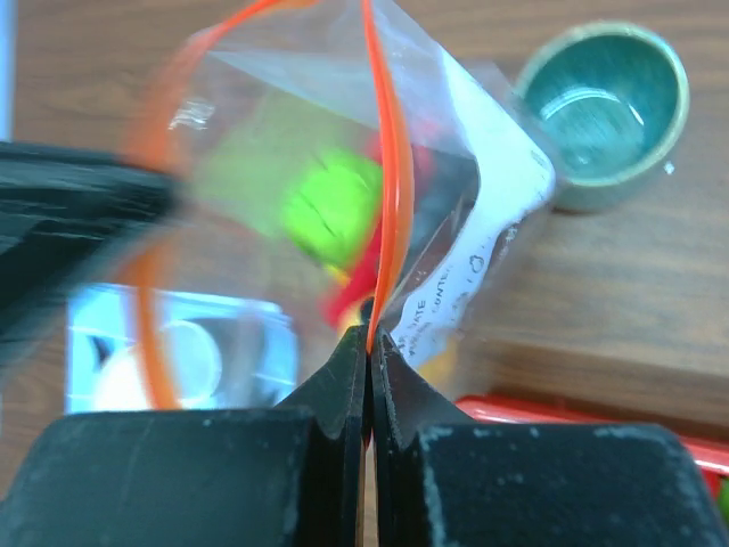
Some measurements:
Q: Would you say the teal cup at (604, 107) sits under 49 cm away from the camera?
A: Yes
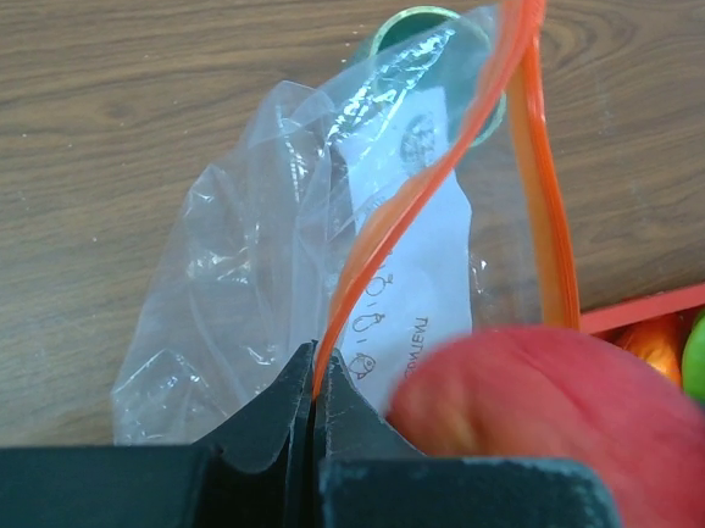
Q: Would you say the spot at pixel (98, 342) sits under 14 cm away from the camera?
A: No
